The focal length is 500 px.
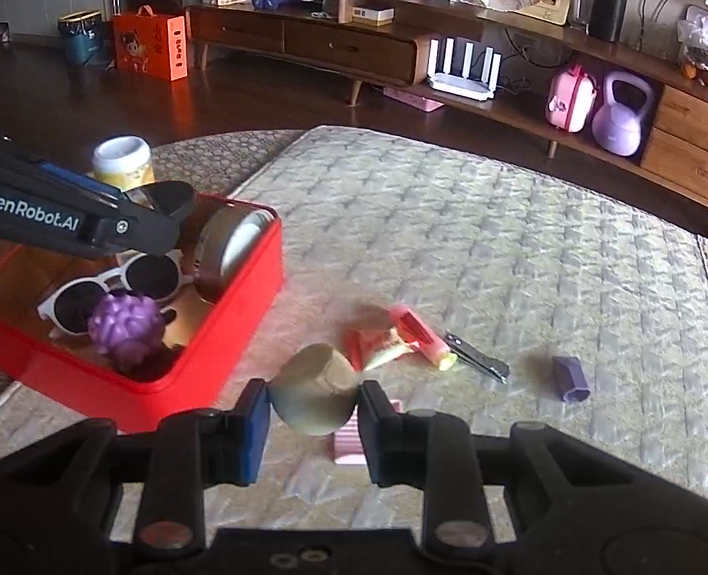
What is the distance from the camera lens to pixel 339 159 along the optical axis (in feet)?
1.779

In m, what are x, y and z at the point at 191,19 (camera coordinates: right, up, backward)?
(-0.731, 1.235, -1.982)

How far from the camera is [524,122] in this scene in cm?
155.2

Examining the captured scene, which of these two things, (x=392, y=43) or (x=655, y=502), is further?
(x=392, y=43)

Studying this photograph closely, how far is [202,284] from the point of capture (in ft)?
1.043

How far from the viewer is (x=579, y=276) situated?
0.437 metres

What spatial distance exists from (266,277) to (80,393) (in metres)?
0.154

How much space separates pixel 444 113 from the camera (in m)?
1.895

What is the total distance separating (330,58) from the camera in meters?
1.770

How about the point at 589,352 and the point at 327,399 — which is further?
the point at 589,352

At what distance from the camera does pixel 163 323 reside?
1.026ft

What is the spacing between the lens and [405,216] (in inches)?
19.06

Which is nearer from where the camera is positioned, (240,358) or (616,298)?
(240,358)

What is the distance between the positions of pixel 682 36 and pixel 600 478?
170.3cm

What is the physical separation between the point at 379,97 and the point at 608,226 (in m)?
1.636

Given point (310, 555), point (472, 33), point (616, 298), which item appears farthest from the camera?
point (472, 33)

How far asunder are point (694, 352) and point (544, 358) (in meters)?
0.162

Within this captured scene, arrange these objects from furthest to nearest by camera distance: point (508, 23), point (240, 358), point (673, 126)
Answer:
point (508, 23), point (673, 126), point (240, 358)

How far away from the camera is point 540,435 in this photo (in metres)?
0.087

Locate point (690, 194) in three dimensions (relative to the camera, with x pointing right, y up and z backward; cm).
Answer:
(108.5, 28.5, -132.2)

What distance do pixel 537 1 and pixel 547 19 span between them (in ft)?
0.245

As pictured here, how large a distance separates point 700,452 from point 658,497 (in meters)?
0.333

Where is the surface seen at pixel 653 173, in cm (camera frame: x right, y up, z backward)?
(96.3, 35.2, -136.8)
